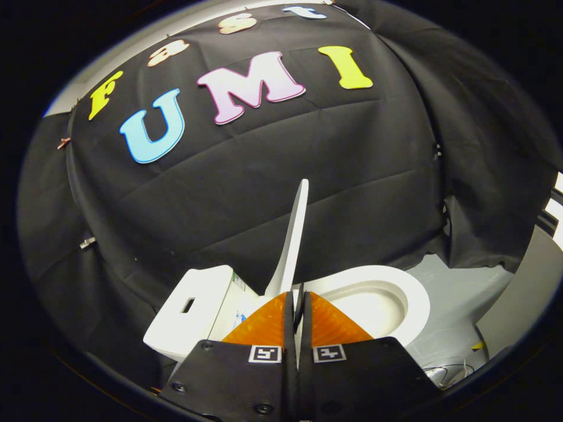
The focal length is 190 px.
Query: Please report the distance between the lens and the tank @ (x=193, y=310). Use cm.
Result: 36.4cm.
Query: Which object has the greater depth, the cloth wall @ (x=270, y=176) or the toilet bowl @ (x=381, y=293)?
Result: The cloth wall.
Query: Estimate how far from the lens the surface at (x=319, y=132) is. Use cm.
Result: 66.7cm.
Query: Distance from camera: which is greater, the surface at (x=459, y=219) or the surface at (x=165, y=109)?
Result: The surface at (x=459, y=219).
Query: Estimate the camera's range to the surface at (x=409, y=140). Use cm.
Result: 67.4cm.
